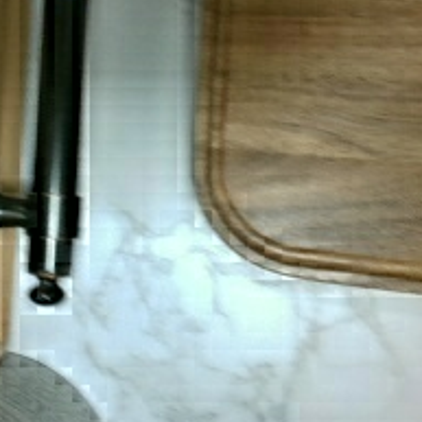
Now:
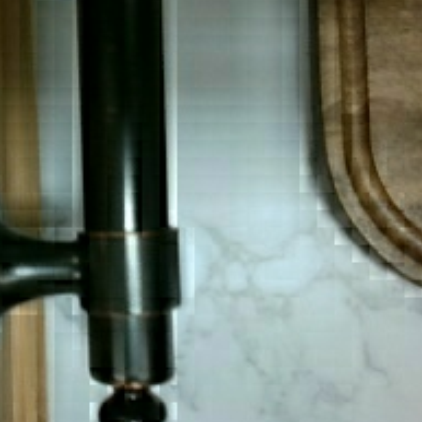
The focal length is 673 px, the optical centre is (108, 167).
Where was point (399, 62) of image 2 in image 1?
[245, 119]
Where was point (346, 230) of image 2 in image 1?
[209, 222]
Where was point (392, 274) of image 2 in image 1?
[235, 253]
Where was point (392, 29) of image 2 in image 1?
[243, 99]
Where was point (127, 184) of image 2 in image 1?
[55, 167]
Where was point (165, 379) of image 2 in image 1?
[66, 274]
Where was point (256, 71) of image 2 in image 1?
[165, 116]
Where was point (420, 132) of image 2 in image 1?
[254, 163]
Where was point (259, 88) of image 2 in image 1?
[165, 127]
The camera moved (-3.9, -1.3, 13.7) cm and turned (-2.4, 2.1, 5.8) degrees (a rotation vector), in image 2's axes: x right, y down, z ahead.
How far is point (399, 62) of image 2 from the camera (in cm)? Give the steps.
Match in image 1: (245, 119)
Lens distortion: small
Corrected for the turn = (245, 119) rotated by (2.4, -2.1, -5.8) degrees = (213, 79)
Shift in x = 213 − 399 = -186 px
Pixels from centre = 213 − 108 = 105 px
Depth = (focal length × move right − pixels from centre × move ahead) ÷ shift = (673 × (-3.9) − 105 × 13.7) ÷ (-186) = (-2624.7 − 1438.5) ÷ (-186) = -4063.2 ÷ (-186) = 21.8 cm
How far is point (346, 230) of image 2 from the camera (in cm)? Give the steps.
Match in image 1: (209, 222)
Lens distortion: small
Corrected for the turn = (209, 222) rotated by (2.4, -2.1, -5.8) degrees = (187, 184)
Shift in x = 187 − 346 = -159 px
Pixels from centre = 187 − 108 = 79 px
Depth = (focal length × move right − pixels from centre × move ahead) ÷ shift = (673 × (-3.9) − 79 × 13.7) ÷ (-159) = (-2624.7 − 1082.3) ÷ (-159) = -3707 ÷ (-159) = 23.3 cm
